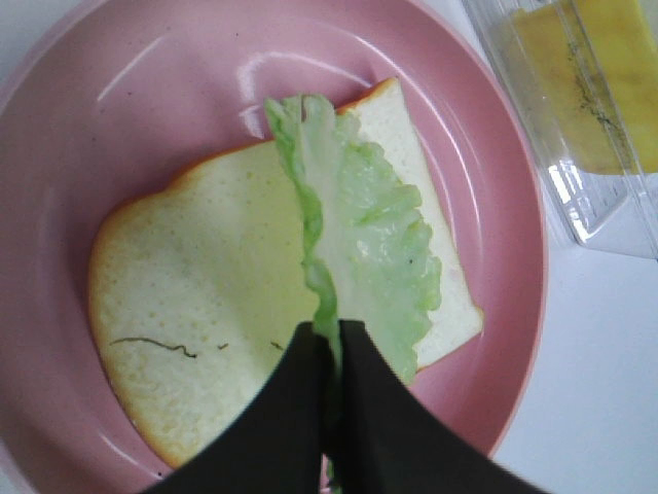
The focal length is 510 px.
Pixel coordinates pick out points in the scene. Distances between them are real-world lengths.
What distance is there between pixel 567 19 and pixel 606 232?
4.68 inches

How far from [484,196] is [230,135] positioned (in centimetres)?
11.4

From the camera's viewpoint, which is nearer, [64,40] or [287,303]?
[64,40]

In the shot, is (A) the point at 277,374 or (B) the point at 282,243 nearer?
(A) the point at 277,374

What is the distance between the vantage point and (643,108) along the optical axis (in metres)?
0.20

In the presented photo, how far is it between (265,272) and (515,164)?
119mm

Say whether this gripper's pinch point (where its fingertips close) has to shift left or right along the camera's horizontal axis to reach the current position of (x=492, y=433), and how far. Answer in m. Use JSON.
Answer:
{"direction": "right", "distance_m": 0.066}

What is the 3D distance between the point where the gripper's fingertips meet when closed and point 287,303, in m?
0.05

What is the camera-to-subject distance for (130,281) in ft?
0.48

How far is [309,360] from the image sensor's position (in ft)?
0.32

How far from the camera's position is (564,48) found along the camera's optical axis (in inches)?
8.27

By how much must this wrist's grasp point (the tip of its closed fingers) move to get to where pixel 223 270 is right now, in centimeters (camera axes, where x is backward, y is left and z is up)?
(-3.5, 3.2, 1.8)

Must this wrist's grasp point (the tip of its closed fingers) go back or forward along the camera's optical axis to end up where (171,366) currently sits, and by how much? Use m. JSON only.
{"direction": "forward", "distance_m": 0.030}

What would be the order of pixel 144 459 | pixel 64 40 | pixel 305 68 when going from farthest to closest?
pixel 305 68 → pixel 144 459 → pixel 64 40

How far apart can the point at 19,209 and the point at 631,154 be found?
0.745ft

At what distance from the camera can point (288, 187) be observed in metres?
0.17

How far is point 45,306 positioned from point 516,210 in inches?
7.12

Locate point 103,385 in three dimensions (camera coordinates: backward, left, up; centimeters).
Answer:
(-15.7, 6.9, -4.9)

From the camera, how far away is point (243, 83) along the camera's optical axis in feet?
0.59

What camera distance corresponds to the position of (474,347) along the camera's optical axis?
0.729 feet

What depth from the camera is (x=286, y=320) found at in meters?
0.17

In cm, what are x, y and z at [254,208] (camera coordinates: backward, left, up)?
(-16.1, 2.3, 0.5)

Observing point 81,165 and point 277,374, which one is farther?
point 81,165

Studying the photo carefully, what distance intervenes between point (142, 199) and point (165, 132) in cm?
3.0

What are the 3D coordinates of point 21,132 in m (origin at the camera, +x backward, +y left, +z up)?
(-0.140, 0.084, 0.025)

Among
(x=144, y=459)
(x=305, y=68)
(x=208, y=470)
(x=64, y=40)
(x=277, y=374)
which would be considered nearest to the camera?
(x=208, y=470)

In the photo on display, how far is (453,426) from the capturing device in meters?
0.21
